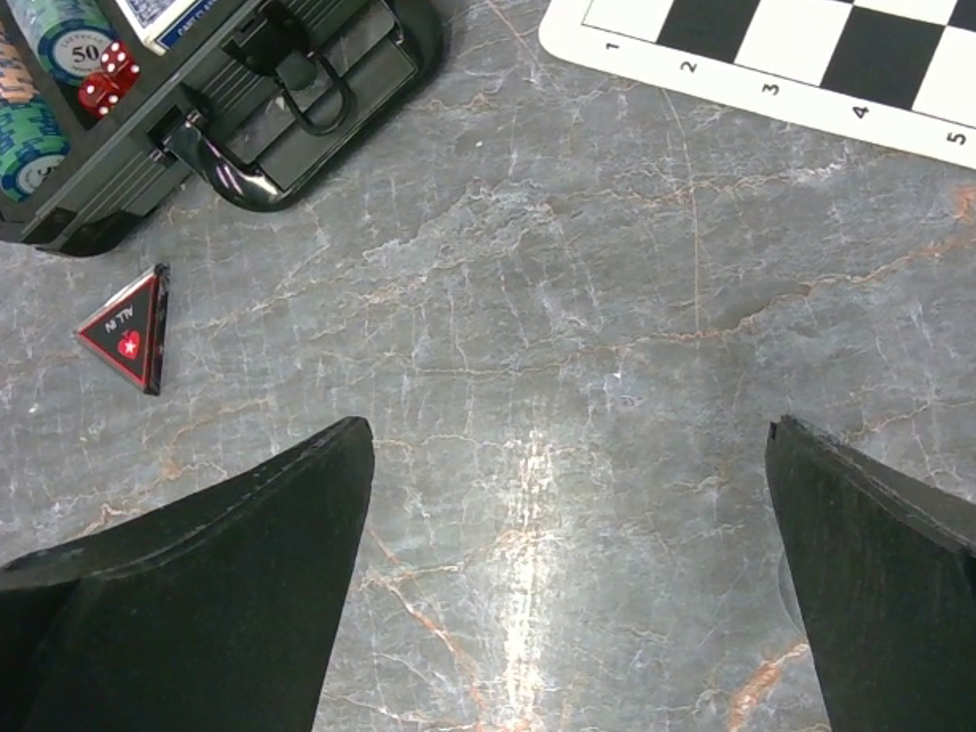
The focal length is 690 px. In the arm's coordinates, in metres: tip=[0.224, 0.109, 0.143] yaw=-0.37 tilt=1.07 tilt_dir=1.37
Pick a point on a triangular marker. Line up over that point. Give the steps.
Triangular marker: pixel (120, 332)
Going straight down, the gripper lands at: (670, 445)
Error right in the picture ≈ -0.287 m
Error up in the picture ≈ 0.060 m
Picture right, in the arm's axes = (cos(yaw), sin(yaw)) = (cos(-0.37), sin(-0.37)) = (0.932, -0.362)
Picture up, in the arm's axes = (-sin(yaw), cos(yaw)) = (0.362, 0.932)
Move = error right * picture right + error up * picture up = -0.287 * (0.932, -0.362) + 0.060 * (0.362, 0.932) = (-0.246, 0.160) m
Target = tip + move = (0.224, 0.109) + (-0.246, 0.160) = (-0.022, 0.269) m
Distance to move = sqrt((-0.246)^2 + 0.160^2) = 0.293 m
Lined up before moving (within 0.02 m)? 0.293 >= 0.02, so no
